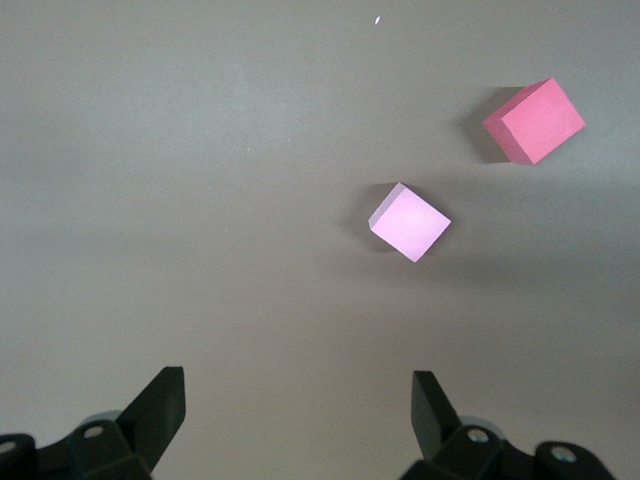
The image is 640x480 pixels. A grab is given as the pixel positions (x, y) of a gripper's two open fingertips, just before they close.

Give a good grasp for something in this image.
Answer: [[502, 93], [548, 159]]

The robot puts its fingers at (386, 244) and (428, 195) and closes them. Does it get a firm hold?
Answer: Yes

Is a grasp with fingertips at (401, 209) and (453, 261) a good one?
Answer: No

